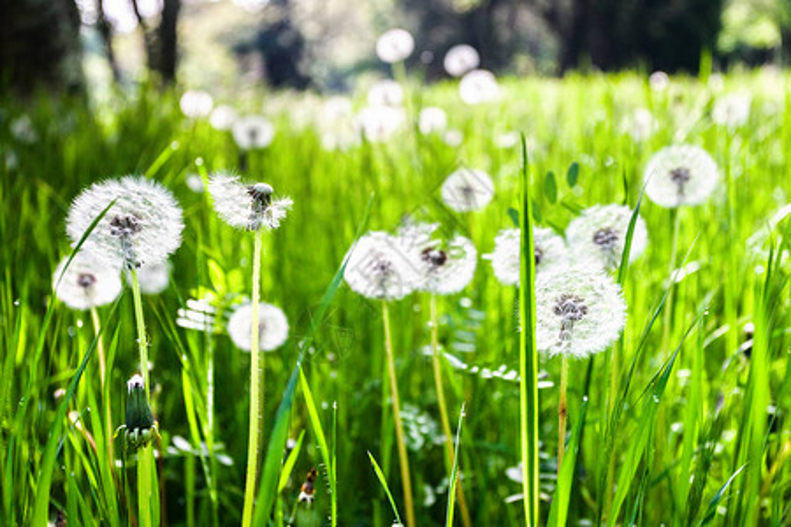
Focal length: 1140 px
1. How far from the camera would you say the dandelion stem at pixel 561,415 is?
45.2 centimetres.
2. How far away does the white dandelion puff at pixel 127,222 sit from the point where this was shot?
45.3 centimetres.
3. Order point 609,288 and point 612,234 by distance to the camera: which is closest?
Point 609,288.
4. Which is more close to camera, point 127,343 or point 610,215?
Point 610,215.
